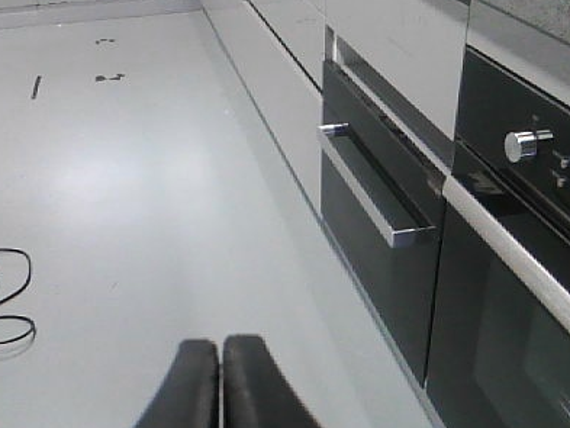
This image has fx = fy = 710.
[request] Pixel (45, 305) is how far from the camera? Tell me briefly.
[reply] 5.4 ft from the camera.
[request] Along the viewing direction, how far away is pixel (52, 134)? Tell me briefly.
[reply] Close to 8.1 ft.
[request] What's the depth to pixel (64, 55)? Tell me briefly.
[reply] 10.6 ft or so.
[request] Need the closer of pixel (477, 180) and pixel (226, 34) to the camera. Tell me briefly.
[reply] Pretty sure it's pixel (477, 180).
